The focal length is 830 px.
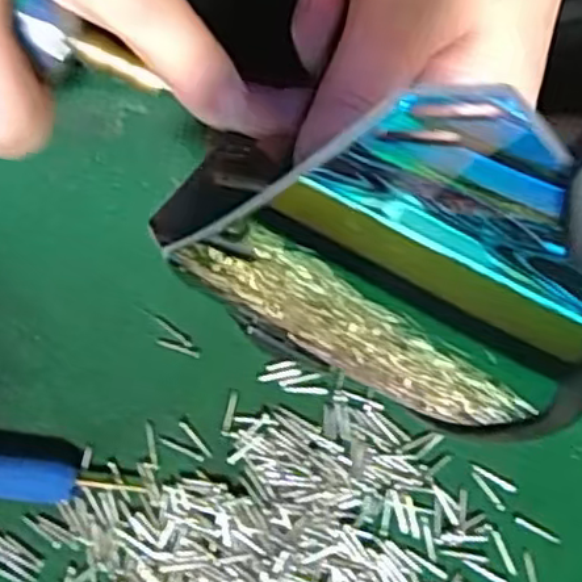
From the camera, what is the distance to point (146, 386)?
232 millimetres

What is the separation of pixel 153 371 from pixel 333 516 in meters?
0.062

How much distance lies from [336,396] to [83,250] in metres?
0.083

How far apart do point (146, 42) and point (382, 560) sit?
0.146 metres

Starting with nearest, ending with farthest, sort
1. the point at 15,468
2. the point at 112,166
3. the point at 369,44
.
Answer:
1. the point at 369,44
2. the point at 15,468
3. the point at 112,166

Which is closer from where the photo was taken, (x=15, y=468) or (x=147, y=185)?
(x=15, y=468)

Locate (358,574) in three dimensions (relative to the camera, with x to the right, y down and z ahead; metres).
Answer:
(0.017, 0.074, 0.226)

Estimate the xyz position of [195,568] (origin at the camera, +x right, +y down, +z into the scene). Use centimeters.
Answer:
(-2.6, 7.3, 22.3)

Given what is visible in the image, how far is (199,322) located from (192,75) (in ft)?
0.243

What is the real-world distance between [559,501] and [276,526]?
76 mm

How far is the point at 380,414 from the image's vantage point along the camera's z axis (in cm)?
23.4

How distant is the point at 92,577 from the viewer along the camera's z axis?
0.731 ft

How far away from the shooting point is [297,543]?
22.5cm

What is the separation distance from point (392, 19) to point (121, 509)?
14.5 centimetres

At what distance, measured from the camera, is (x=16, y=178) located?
23.5cm

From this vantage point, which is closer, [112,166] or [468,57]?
[468,57]

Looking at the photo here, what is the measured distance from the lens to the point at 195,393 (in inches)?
9.15

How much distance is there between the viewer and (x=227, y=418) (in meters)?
0.231

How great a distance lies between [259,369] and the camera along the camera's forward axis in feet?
0.766

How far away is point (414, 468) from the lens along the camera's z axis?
0.232 meters

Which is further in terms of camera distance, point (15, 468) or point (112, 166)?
point (112, 166)

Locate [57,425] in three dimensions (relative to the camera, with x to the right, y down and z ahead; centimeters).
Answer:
(-6.5, 3.7, 22.9)

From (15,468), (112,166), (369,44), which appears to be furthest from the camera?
(112,166)
